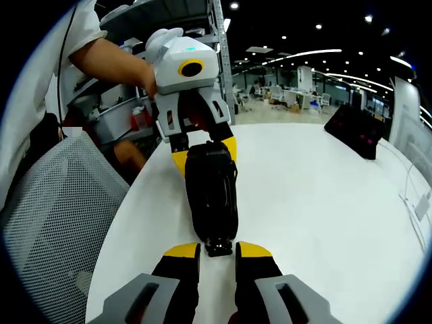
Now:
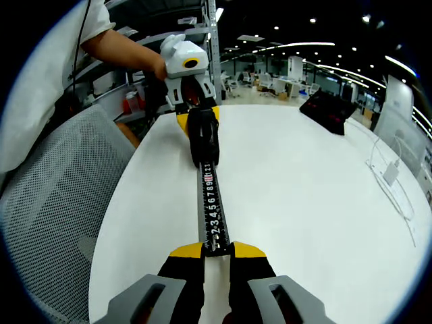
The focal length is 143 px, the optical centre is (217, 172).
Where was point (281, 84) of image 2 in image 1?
[292, 95]
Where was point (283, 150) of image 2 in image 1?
[320, 196]
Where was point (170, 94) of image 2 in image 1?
[162, 118]
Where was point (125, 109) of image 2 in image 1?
[132, 125]
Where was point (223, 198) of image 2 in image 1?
hidden
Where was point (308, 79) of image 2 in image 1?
[318, 90]
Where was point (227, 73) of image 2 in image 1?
[239, 86]
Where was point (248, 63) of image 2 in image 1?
[258, 75]
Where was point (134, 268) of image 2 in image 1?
out of view
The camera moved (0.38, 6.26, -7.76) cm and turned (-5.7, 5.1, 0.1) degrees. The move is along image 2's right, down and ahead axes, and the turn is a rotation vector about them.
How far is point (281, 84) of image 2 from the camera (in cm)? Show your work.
Same point in image 1: (292, 95)
Lens distortion: too large to triangulate
Depth by eye ≈ 336.3 cm
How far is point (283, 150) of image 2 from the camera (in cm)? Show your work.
Same point in image 1: (320, 196)
Lens distortion: too large to triangulate
Depth by eye ≈ 26.2 cm
